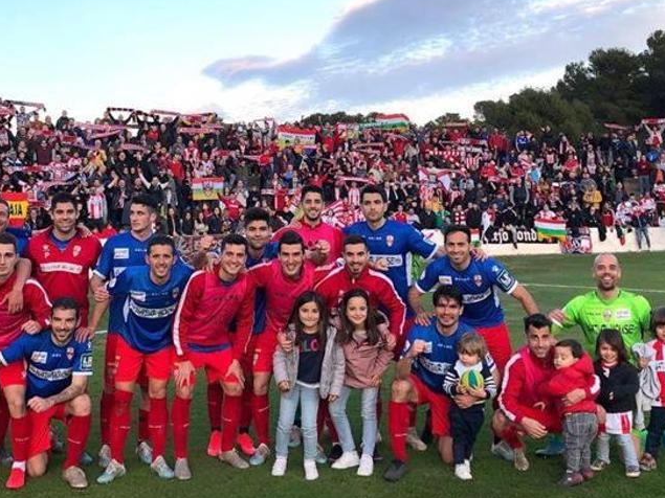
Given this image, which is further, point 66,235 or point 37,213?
point 37,213

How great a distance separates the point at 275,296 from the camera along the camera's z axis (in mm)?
6060

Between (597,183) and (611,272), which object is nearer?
(611,272)

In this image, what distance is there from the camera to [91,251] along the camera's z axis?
619 cm

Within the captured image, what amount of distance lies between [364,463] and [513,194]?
26.4m

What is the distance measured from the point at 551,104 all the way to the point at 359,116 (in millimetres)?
20000

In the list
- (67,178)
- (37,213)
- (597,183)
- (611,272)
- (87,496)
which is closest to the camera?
(87,496)

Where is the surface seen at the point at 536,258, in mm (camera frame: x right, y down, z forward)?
(7322, 358, 25958)

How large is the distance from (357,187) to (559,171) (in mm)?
11788

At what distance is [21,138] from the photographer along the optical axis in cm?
2402

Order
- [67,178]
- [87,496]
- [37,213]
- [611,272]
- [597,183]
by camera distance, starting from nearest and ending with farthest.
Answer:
[87,496]
[611,272]
[37,213]
[67,178]
[597,183]

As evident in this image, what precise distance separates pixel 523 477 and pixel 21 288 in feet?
13.6

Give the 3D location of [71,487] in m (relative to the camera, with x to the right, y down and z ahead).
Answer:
(-1.95, 1.78, 5.20)

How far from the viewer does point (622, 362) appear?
5505 millimetres

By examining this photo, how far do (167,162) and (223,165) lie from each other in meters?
2.92

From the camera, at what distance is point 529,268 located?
22714 millimetres

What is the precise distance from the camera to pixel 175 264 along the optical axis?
19.3 feet

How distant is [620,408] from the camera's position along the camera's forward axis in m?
5.44

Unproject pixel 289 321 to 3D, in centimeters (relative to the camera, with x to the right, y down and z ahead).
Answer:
(-35, 59, 577)

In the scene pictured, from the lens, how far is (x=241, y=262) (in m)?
5.85

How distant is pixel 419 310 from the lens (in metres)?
6.38

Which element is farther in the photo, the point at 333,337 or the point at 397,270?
the point at 397,270

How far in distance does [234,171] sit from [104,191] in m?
6.59
